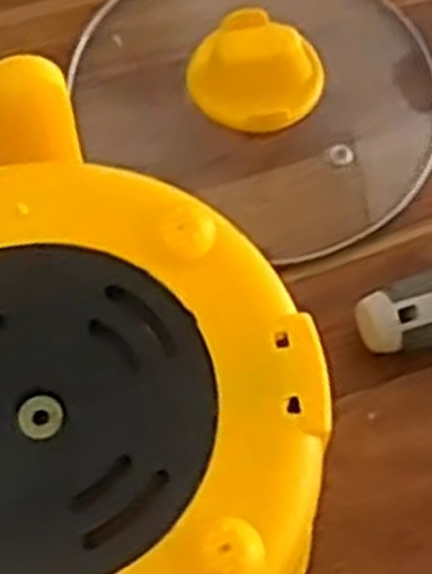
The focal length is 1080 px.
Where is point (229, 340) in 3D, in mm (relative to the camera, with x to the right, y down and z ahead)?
(4, 15, 302)

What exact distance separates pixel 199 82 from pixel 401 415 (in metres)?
0.158

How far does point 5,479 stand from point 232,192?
195 millimetres

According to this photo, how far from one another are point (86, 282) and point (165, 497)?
6.6 centimetres

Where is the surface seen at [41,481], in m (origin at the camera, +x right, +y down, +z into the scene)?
(-0.046, 0.051, 0.291)

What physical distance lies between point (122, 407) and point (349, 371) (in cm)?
14.3

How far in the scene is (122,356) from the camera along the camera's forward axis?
0.997 ft

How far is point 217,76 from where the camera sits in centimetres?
44.2

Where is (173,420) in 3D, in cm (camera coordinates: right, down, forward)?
(-1.2, 3.6, 29.6)

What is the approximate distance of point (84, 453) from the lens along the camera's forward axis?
0.294 metres

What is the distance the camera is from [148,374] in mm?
302

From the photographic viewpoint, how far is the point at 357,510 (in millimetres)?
400

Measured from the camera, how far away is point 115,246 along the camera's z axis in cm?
31.2

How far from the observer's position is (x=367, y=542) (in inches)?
15.60

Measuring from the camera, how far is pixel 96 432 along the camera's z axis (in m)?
0.297

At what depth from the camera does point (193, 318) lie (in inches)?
12.03
